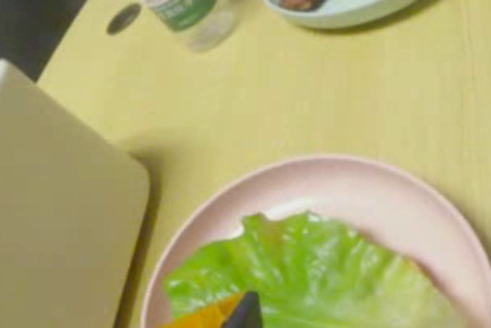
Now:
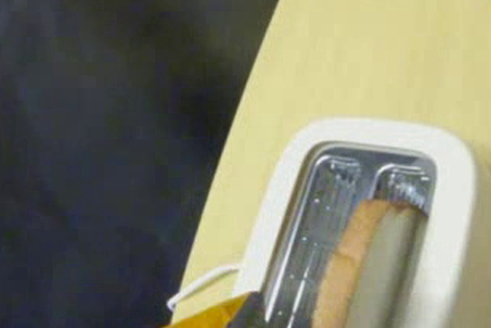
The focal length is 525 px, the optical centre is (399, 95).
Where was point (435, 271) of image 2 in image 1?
out of view
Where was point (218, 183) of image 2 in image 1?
out of view
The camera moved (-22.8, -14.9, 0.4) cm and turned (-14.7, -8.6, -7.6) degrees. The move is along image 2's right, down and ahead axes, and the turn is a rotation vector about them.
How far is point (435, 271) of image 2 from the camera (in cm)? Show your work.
In image 1: out of view, so can't triangulate
Depth ≈ 23.4 cm
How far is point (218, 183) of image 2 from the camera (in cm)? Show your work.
In image 1: out of view, so can't triangulate
Depth ≈ 51.0 cm
